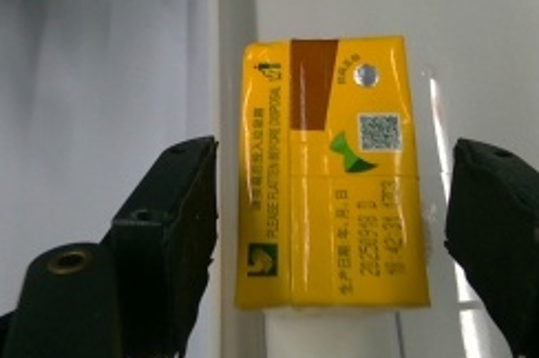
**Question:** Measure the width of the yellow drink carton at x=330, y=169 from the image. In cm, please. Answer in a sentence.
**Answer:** The physical width of the yellow drink carton at x=330, y=169 comes out to 4.0 cm.

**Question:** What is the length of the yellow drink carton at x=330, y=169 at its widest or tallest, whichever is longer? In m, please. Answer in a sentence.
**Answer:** The object referred to as the yellow drink carton at x=330, y=169 is roughly 0.063 m long.

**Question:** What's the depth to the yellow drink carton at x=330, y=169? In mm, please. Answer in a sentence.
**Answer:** The yellow drink carton at x=330, y=169 appears at a camera distance of 108 mm.

